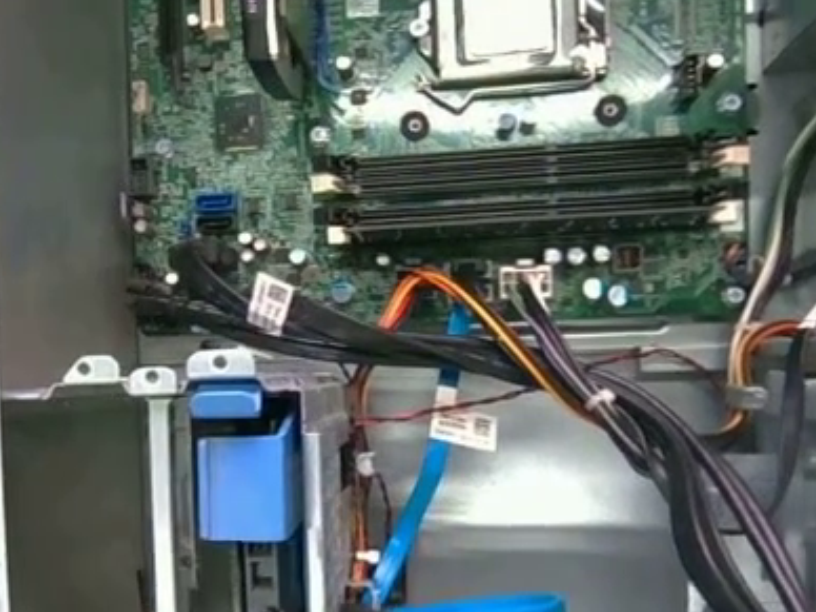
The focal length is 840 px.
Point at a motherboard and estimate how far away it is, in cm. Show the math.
Location: (480, 80)
Endpoints: (131, 100), (749, 100)
Size in the image = 749 - 131 = 618 px
Actual size ≈ 24.7 cm
Depth = focal length × actual size / size in the image = 840 × 24.7 / 618 = 33.6 cm
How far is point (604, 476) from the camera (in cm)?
34.8
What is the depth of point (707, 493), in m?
0.25
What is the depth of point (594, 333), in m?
0.34
